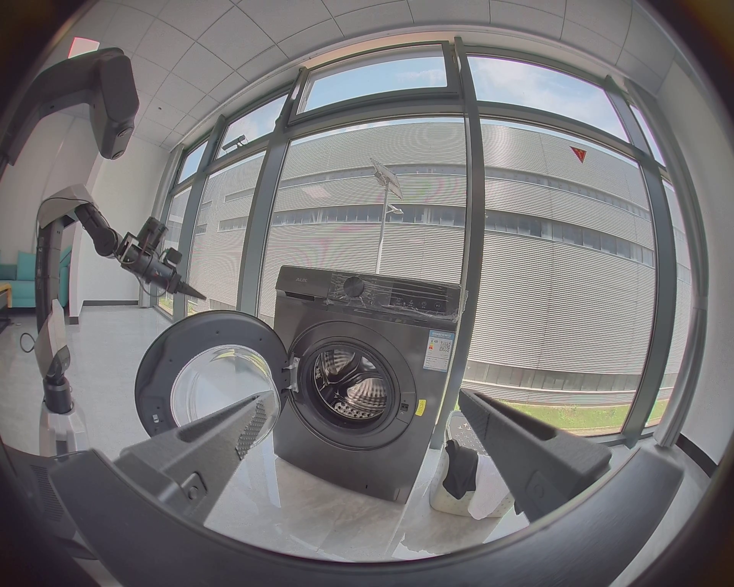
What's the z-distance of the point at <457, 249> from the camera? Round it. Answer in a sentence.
The point at <457, 249> has a depth from the camera of 41 in.
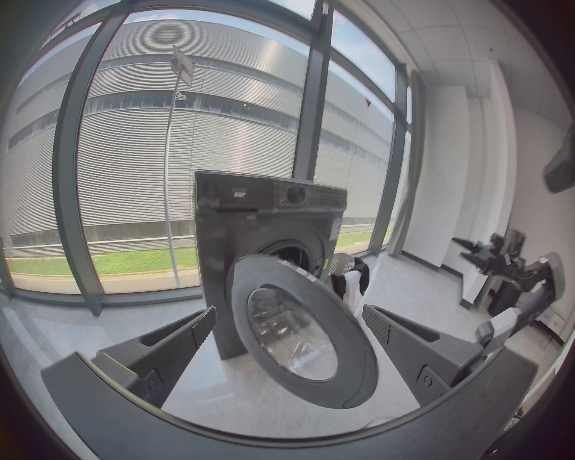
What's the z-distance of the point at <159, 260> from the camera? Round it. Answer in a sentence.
The point at <159, 260> has a depth from the camera of 33 in.
